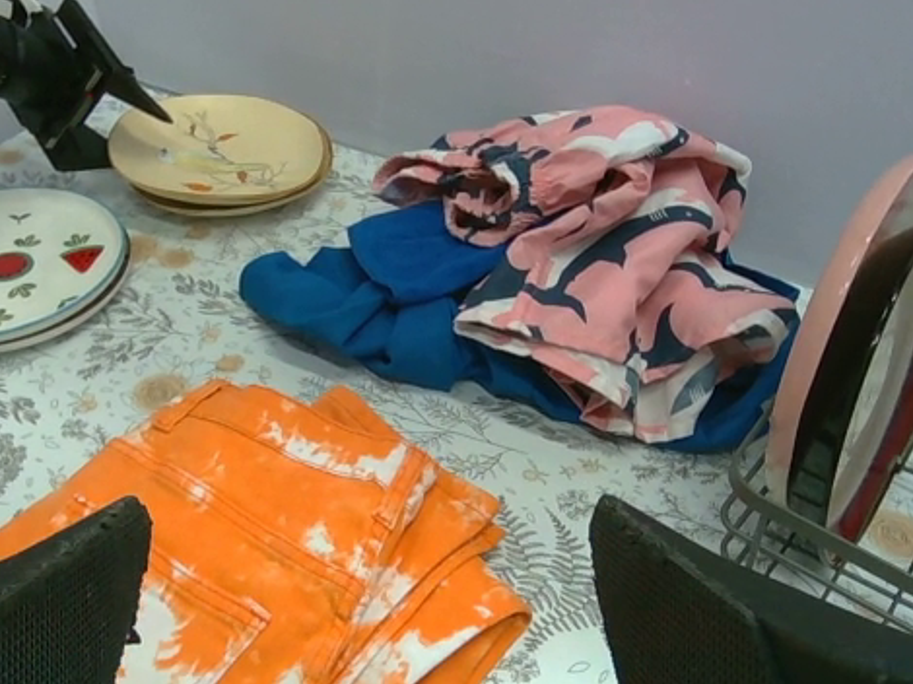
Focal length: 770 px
Q: The pink plate at (807, 364): still ahead of the fingertips after they advance 10 centimeters in the direction they face? Answer yes or no.
A: yes
Q: Does the pink plate at (807, 364) appear on the left or right relative to the tool tip? Tell me briefly.
A: Right, judging by the image.
